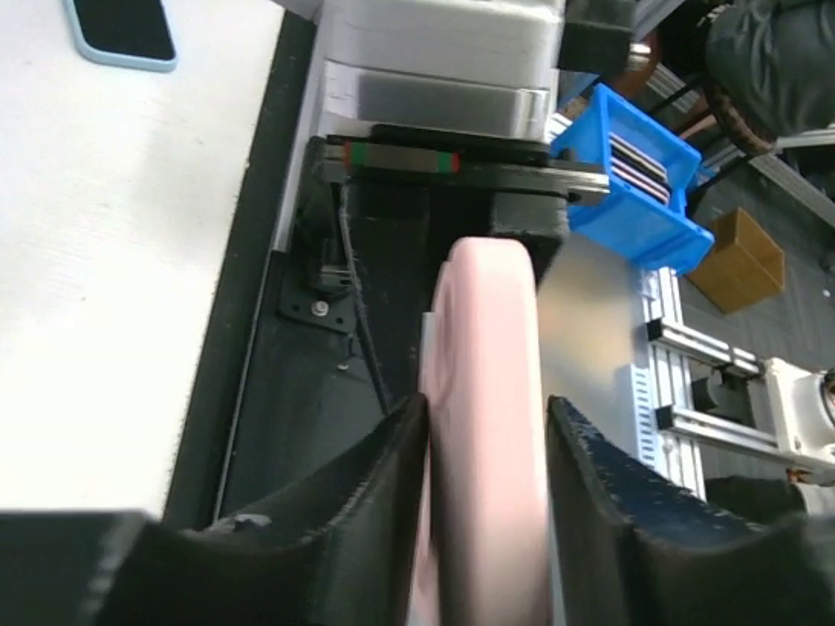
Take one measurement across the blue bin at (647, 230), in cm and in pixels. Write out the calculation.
Physical size ≈ 24.9 cm
Edges: (559, 136), (710, 245)
Size in the image = sqrt((710 - 559)^2 + (245 - 136)^2) = 186 px
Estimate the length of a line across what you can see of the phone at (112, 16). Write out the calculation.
Physical size ≈ 8.0 cm
Edges: (70, 27), (160, 4)
Size in the image = sqrt((160 - 70)^2 + (27 - 4)^2) = 93 px
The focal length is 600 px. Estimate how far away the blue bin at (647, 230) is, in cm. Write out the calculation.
Distance = focal length * physical size / size in the image = 600 * 24.9 / 186 = 80.3 cm
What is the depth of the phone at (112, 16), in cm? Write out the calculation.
Distance = focal length * physical size / size in the image = 600 * 8.0 / 93 = 51.6 cm
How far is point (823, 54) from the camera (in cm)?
159.2
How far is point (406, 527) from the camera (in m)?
0.11
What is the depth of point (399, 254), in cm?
16.9
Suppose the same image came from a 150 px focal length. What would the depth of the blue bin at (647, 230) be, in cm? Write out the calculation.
Distance = focal length * physical size / size in the image = 150 * 24.9 / 186 = 20.1 cm
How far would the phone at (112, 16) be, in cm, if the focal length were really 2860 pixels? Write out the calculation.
Distance = focal length * physical size / size in the image = 2860 * 8.0 / 93 = 246.0 cm
